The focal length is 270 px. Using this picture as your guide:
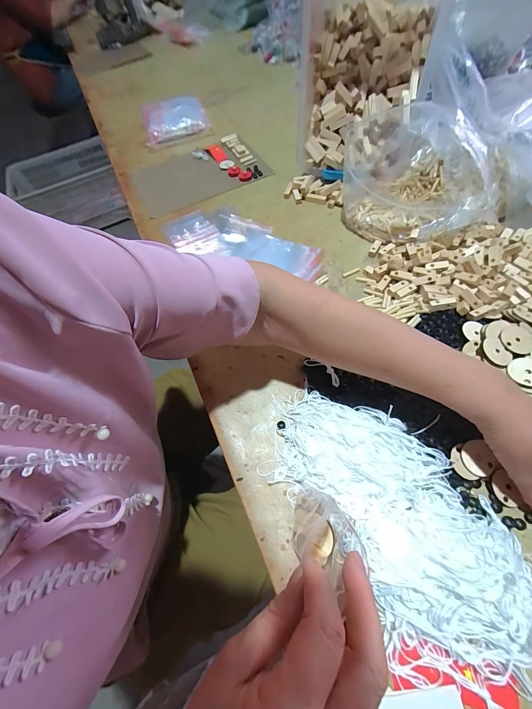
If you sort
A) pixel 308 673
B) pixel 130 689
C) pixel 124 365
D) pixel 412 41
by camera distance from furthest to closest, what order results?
pixel 412 41
pixel 130 689
pixel 124 365
pixel 308 673

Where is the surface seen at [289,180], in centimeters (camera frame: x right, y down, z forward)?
(5.0, -36.9, 57.9)

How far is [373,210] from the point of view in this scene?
19.28 inches

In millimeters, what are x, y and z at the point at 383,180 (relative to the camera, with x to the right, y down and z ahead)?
(220, -328, 515)

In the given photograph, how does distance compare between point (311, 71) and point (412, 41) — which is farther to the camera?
point (311, 71)

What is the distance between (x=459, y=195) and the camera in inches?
18.51

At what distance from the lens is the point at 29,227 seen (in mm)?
164

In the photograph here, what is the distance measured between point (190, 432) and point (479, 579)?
0.442m

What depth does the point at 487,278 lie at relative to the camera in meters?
0.379

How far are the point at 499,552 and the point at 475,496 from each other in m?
0.059

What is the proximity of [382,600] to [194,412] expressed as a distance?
1.224 feet

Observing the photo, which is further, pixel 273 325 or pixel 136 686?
pixel 136 686

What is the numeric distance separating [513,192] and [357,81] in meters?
0.337

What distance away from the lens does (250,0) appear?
144.1 cm

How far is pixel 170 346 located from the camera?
10.46 inches

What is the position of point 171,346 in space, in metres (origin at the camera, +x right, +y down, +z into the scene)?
(-0.092, -0.008, 0.266)

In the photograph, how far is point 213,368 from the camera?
0.375 m

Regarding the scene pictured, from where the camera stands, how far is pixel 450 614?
0.713 ft

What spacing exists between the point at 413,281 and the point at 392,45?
419mm

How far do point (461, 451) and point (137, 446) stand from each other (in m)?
0.342

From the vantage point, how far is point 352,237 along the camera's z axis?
48.3 centimetres

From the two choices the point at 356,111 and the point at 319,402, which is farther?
the point at 356,111

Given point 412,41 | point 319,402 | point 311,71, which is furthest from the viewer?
point 311,71
